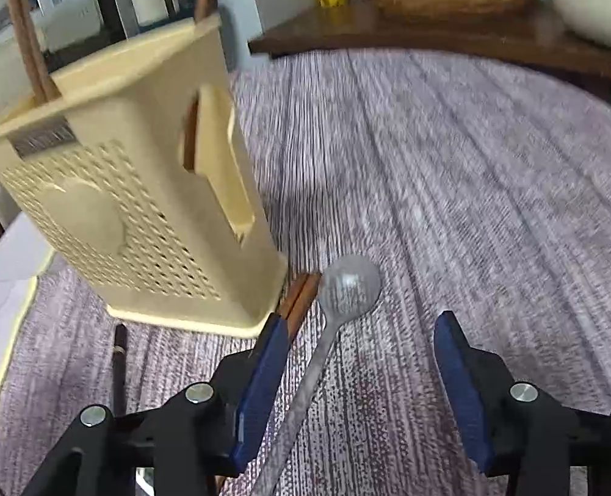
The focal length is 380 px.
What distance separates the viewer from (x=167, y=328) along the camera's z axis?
9.01 inches

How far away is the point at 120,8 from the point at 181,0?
0.151 meters

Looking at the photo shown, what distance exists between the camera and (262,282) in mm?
210

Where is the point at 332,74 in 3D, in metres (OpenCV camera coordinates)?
(0.031, -0.224, 0.448)

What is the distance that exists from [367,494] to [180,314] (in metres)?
0.144

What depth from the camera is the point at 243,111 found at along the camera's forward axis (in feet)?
1.383

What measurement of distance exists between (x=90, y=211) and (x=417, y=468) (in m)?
0.186

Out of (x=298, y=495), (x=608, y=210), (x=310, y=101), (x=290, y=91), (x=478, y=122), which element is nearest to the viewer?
(x=298, y=495)

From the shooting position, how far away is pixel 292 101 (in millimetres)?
412

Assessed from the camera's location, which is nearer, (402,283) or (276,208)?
(402,283)

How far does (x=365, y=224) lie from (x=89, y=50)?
0.772m

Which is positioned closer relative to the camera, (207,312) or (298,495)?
(298,495)

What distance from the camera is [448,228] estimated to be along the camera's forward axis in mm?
231

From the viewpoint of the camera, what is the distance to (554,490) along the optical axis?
4.4 centimetres

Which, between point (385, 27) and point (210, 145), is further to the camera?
point (385, 27)

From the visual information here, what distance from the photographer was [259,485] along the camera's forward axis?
0.152 metres

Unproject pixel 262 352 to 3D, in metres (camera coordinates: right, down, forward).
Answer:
(-0.012, 0.028, 0.100)

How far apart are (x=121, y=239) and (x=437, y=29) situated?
59.9cm

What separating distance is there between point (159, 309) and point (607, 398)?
0.255 m

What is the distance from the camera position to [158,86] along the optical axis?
0.109 metres

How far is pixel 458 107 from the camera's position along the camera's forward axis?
13.10 inches

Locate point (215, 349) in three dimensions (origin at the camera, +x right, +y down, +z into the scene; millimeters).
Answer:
(-54, 59, 211)

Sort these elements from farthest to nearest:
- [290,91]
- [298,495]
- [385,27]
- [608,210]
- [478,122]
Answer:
[385,27], [290,91], [478,122], [608,210], [298,495]
